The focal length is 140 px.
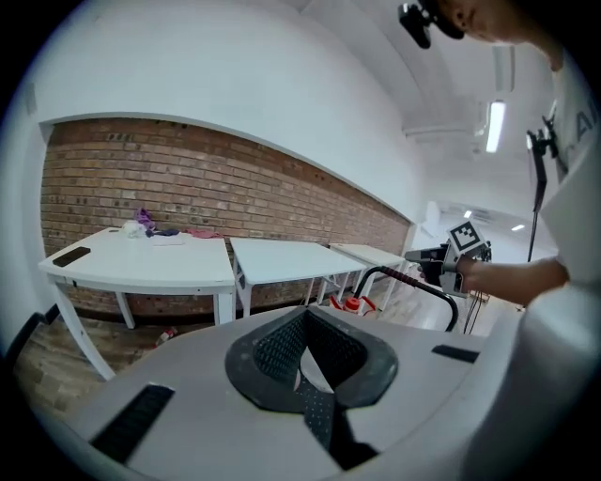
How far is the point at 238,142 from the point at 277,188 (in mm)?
432

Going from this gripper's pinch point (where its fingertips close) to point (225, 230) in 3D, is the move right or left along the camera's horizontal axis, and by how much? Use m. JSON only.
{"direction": "left", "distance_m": 0.546}

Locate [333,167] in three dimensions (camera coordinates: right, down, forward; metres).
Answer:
(0.257, -0.605, 1.123)

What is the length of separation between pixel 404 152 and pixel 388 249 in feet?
5.86

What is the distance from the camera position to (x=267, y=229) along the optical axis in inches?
42.76

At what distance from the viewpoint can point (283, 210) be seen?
44.18 inches

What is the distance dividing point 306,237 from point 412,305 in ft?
6.86

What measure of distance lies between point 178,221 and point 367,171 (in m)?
1.74

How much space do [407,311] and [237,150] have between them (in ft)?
8.76

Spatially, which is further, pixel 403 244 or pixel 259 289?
pixel 403 244

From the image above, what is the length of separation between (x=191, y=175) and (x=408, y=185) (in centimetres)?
306.4

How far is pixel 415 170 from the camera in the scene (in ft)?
7.42

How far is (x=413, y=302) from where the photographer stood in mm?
1902

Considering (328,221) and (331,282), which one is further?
(328,221)

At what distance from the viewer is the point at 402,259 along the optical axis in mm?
1487

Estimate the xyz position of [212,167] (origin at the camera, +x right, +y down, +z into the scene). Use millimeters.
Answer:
(-578, -451, 758)

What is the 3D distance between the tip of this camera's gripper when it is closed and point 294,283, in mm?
1343

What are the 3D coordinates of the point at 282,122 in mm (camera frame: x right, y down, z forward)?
(-143, -776, 789)

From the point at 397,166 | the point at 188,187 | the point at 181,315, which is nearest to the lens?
the point at 188,187

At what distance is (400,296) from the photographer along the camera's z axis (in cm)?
210.0

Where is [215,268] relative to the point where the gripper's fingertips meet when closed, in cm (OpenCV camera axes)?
(-33.2, 5.6, 35.8)

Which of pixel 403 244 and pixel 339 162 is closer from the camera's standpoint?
pixel 339 162

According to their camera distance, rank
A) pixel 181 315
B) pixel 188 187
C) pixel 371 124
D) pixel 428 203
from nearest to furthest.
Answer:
pixel 188 187
pixel 181 315
pixel 371 124
pixel 428 203

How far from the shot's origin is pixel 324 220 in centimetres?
139.6

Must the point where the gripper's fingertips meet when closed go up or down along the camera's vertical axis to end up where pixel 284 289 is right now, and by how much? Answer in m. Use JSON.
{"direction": "down", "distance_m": 0.449}

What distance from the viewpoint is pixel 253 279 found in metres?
0.48

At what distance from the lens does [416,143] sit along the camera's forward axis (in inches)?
83.62
